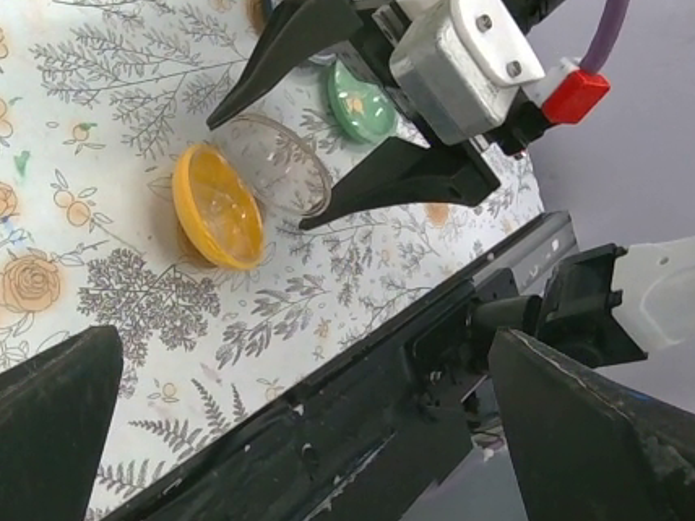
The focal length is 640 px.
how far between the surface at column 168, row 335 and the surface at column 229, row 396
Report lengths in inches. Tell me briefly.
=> About 2.1 inches.
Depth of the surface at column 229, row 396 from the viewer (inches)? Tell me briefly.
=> The depth is 14.2 inches.
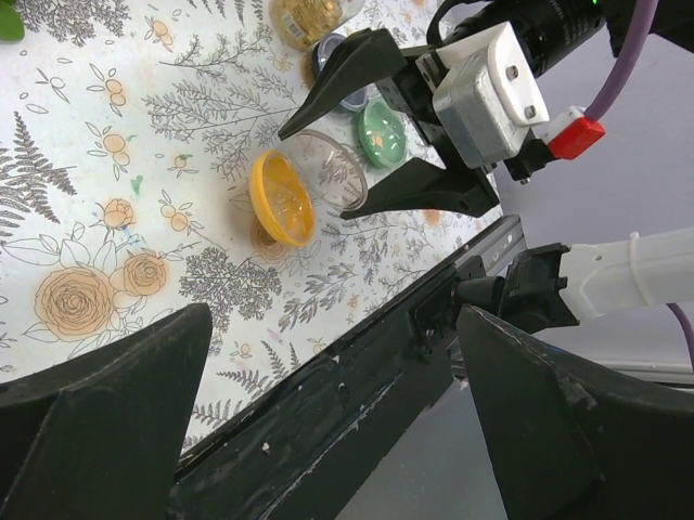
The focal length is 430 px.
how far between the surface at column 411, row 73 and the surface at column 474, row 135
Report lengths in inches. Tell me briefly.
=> About 3.6 inches.
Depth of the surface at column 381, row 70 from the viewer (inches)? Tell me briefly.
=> The depth is 9.1 inches.
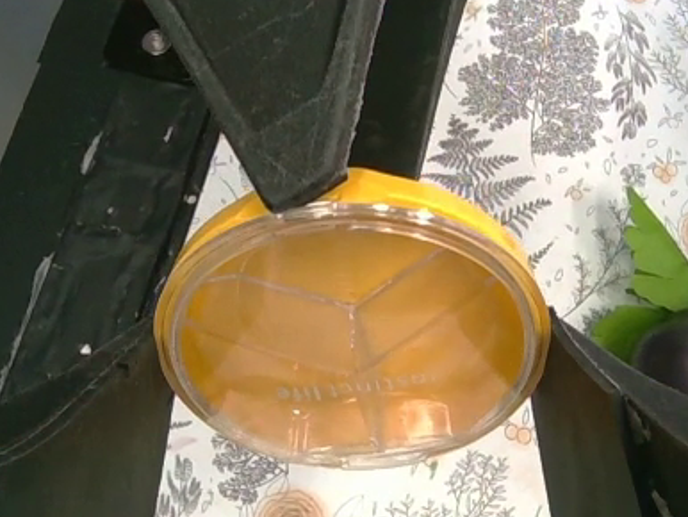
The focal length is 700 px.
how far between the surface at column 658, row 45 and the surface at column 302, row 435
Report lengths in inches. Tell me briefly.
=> About 18.4 inches.
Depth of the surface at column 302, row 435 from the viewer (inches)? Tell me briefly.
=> The depth is 5.9 inches.
